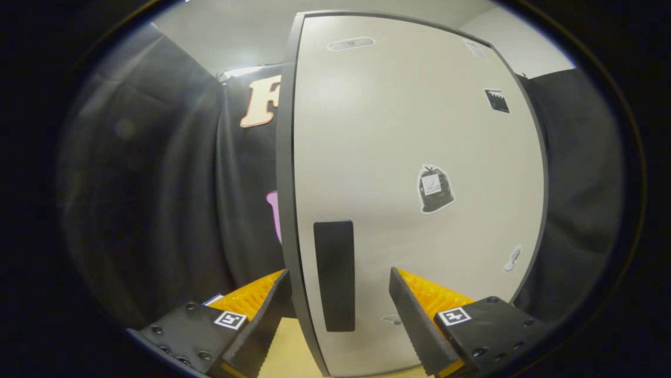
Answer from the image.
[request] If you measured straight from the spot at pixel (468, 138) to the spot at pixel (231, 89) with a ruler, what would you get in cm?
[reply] 102.6cm
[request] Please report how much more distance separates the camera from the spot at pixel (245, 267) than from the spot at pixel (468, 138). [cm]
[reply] 49.9cm
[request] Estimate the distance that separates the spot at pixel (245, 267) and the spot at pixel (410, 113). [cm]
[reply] 79.3cm
